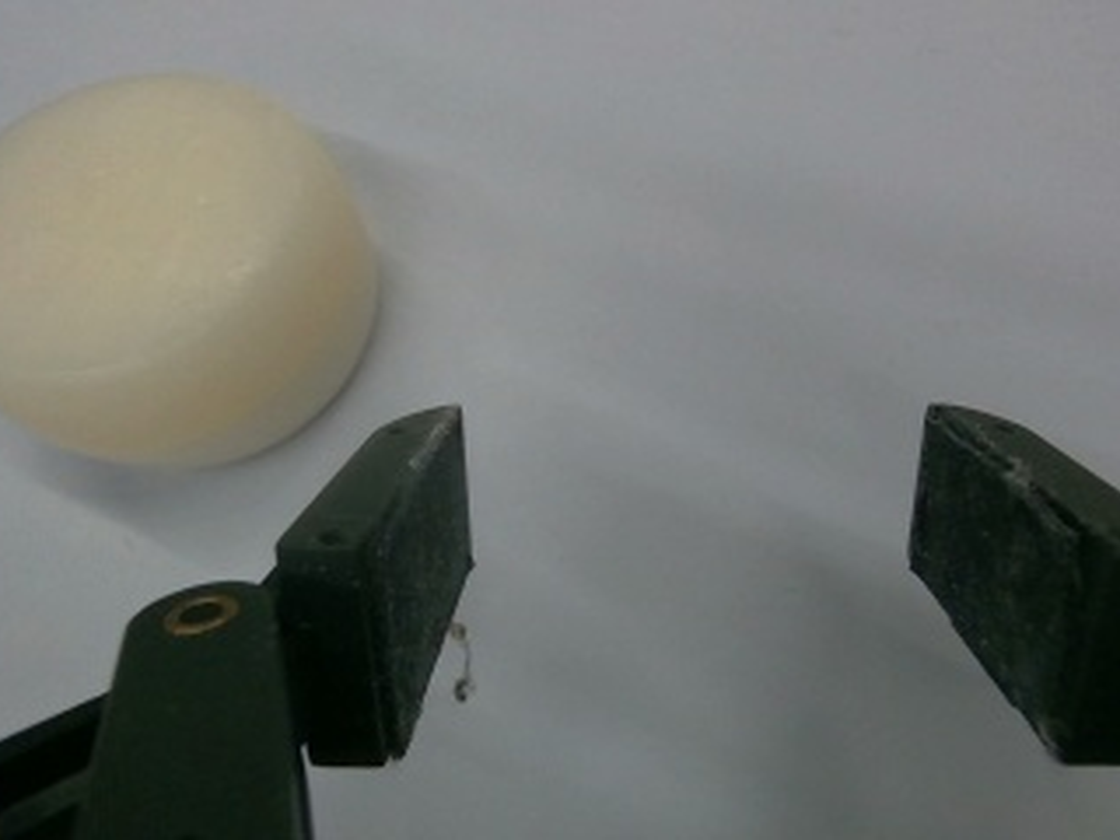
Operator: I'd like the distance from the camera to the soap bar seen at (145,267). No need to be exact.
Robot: It's roughly 11 centimetres from the lens.
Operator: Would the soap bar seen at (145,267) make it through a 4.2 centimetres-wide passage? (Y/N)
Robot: N
